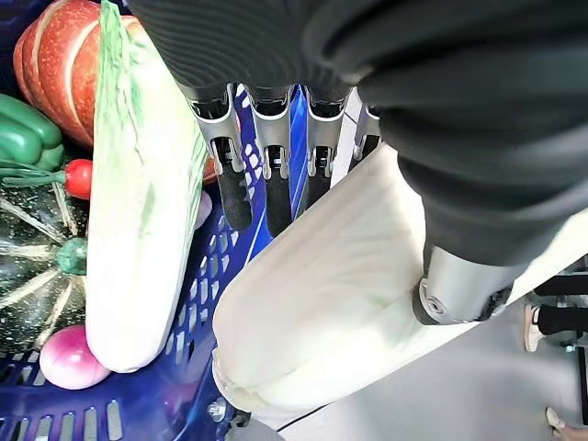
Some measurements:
In this image, is the point at (84, 344) over 200 mm away from the camera? Answer: Yep
Distance of the point at (97, 243) from the lens? Answer: About 245 mm
The point at (411, 57) or the point at (123, 290), farther from camera? Answer: The point at (123, 290)
whats closer to the camera the point at (330, 358) or the point at (505, 37) Answer: The point at (505, 37)
Camera-to-point at (370, 356) range? Answer: About 110 mm
